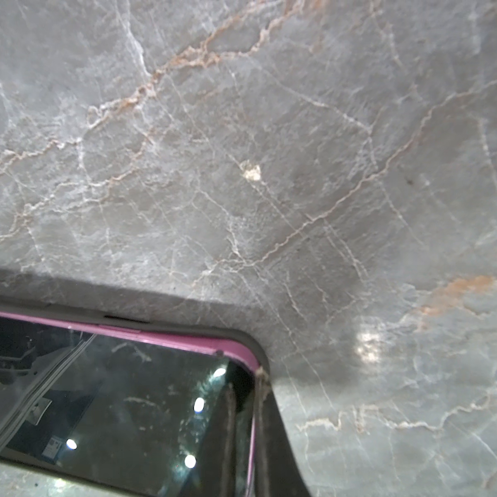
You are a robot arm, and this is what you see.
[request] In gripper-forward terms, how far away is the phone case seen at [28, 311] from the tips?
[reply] 27 millimeters
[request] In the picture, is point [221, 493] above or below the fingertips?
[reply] below
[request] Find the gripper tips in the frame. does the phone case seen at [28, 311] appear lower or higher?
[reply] higher
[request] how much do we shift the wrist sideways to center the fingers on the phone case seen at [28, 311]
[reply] left 85 millimeters
